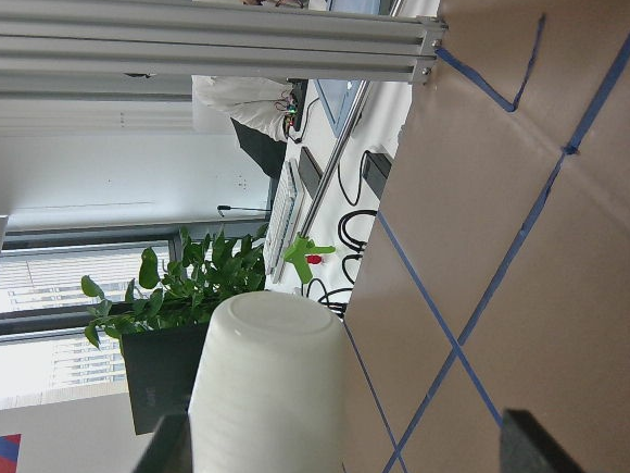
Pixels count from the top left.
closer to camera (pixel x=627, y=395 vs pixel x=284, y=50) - pixel x=627, y=395
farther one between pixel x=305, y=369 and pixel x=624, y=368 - pixel x=624, y=368
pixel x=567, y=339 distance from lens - 16.1 inches
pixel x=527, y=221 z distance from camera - 17.5 inches
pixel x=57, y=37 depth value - 16.8 inches
